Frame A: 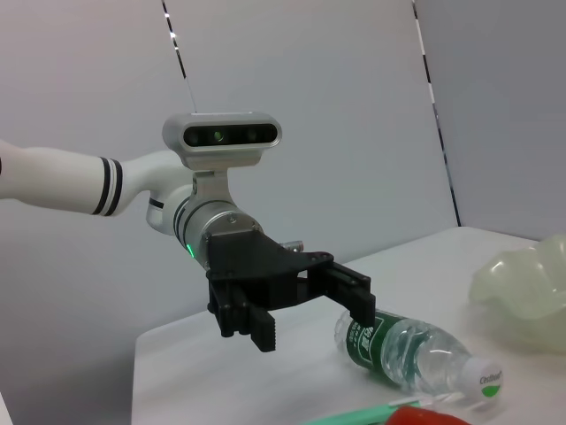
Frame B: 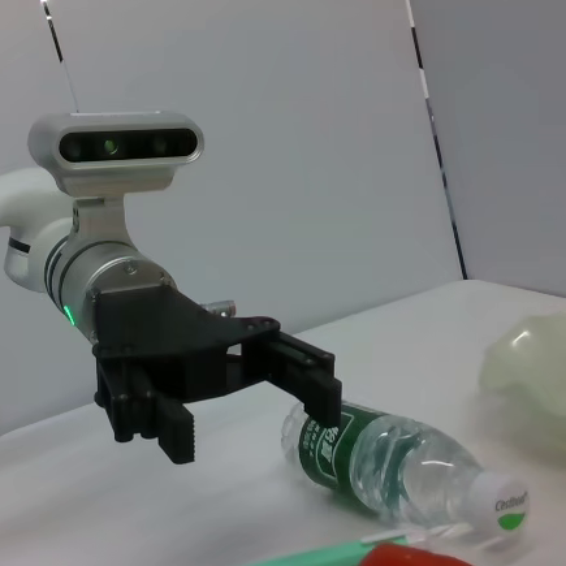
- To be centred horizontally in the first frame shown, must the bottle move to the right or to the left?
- Left
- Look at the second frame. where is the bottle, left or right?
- Right
